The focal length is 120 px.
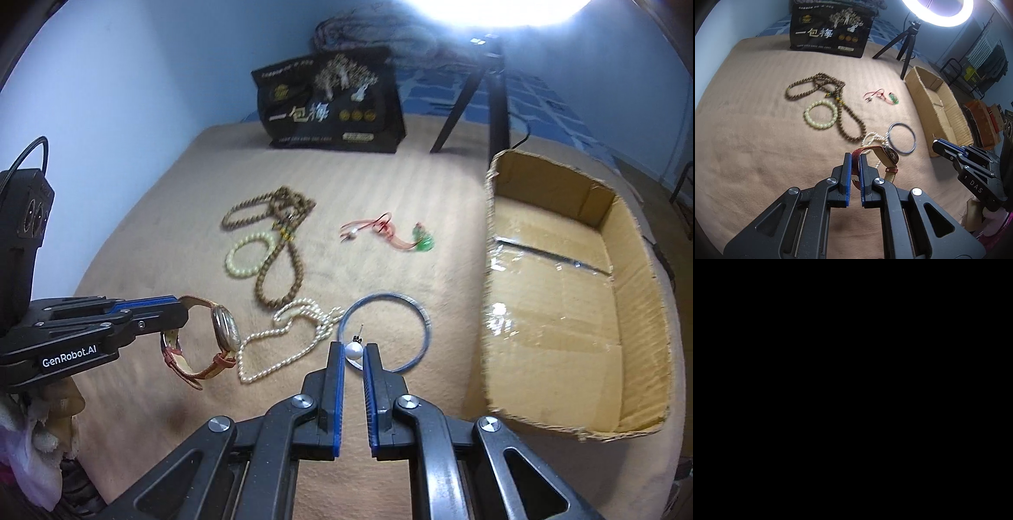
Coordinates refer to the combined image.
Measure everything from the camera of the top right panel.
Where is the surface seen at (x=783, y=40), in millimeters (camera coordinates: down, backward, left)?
(-306, -307, 255)

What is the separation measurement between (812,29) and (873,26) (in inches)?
27.00

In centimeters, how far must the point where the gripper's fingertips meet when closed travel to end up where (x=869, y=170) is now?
4.1

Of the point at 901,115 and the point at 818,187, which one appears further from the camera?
the point at 901,115

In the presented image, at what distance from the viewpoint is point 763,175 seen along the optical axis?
140 millimetres

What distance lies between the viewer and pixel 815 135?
0.641ft

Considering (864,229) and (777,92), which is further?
(777,92)

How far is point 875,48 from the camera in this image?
41.2 cm

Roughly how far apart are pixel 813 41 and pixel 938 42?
2038 millimetres

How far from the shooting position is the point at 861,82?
28.7 cm

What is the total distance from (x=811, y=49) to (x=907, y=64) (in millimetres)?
306

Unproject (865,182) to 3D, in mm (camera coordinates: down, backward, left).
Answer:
(38, -76, -8)

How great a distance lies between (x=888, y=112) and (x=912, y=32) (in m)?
0.270

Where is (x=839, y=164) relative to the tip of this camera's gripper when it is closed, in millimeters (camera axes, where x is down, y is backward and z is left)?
(25, -54, 23)

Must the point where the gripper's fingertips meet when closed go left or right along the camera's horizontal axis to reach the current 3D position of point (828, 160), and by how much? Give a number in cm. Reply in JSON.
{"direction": "left", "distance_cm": 4.0}

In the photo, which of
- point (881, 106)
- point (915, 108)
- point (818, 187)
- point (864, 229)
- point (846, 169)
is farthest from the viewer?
point (915, 108)

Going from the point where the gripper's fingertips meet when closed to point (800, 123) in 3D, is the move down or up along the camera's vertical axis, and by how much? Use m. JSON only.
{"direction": "up", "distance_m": 0.038}

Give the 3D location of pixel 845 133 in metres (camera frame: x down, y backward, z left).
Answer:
(0.013, -0.208, 0.016)

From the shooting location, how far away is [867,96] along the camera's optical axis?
0.884ft

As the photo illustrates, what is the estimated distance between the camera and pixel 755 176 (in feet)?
0.436

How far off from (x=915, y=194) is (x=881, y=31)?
0.944 m

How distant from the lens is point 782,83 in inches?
8.88

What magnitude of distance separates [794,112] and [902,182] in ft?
0.770

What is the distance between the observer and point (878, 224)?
0.491 ft

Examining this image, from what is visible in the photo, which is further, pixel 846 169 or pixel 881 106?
pixel 881 106

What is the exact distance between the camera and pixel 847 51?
32.3 centimetres

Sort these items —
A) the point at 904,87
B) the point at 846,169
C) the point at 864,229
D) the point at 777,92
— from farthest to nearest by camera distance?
the point at 904,87 → the point at 777,92 → the point at 864,229 → the point at 846,169
